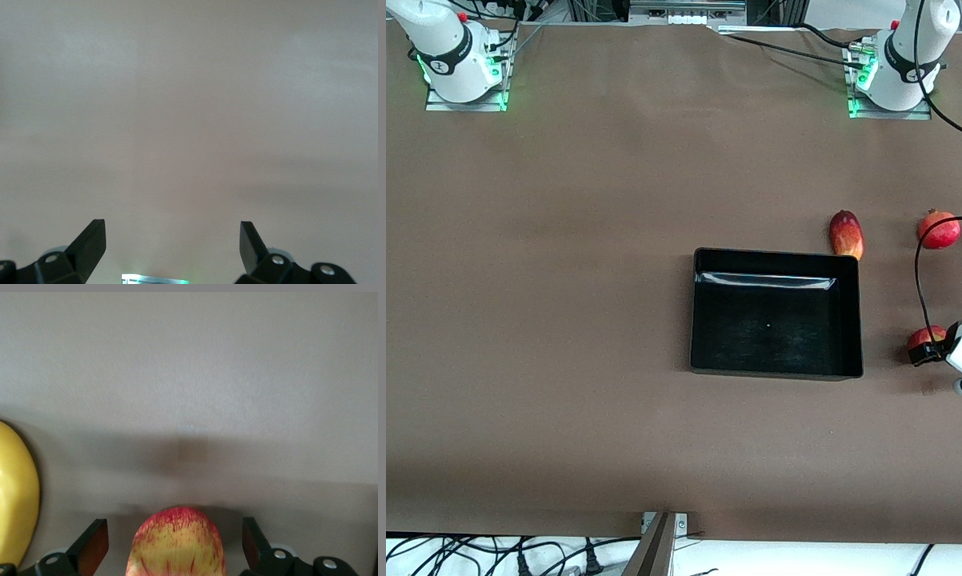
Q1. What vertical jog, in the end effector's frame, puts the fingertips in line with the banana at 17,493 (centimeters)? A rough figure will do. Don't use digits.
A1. Two centimetres up

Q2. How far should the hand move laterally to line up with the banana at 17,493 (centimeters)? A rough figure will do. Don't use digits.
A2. Twelve centimetres to the left

